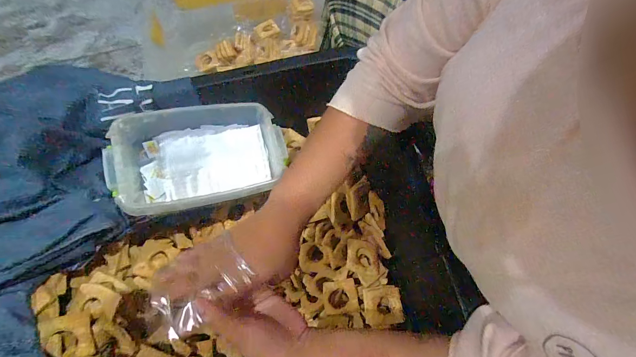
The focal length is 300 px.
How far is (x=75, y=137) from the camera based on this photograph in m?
0.424

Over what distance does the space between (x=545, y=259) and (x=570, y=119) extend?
79 millimetres

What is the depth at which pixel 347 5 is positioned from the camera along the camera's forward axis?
0.446 m

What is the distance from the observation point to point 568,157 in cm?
16.2

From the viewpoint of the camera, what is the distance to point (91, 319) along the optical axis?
39.3cm

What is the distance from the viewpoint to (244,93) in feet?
1.569

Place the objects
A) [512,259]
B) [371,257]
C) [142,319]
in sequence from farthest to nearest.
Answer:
1. [371,257]
2. [142,319]
3. [512,259]

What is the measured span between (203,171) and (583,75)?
0.461 m

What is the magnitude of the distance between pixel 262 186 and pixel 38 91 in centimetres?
30.5

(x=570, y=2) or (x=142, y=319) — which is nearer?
(x=570, y=2)

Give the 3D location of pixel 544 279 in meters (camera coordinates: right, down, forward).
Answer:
(0.130, 0.059, 0.170)

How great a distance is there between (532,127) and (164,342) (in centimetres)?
49.0

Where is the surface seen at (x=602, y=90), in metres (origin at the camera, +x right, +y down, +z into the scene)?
(0.141, -0.044, 0.147)

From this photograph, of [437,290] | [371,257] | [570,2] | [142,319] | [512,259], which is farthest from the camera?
[371,257]

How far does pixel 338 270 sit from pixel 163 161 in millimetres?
337

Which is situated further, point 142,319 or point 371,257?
point 371,257

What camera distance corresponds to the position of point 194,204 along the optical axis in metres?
0.415

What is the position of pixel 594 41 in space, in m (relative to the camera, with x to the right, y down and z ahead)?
(0.135, -0.067, 0.146)

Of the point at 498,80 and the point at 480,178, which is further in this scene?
the point at 480,178

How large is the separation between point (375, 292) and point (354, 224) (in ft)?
0.392

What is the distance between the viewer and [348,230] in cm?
54.4

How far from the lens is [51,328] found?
363mm

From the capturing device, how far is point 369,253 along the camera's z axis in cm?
53.1
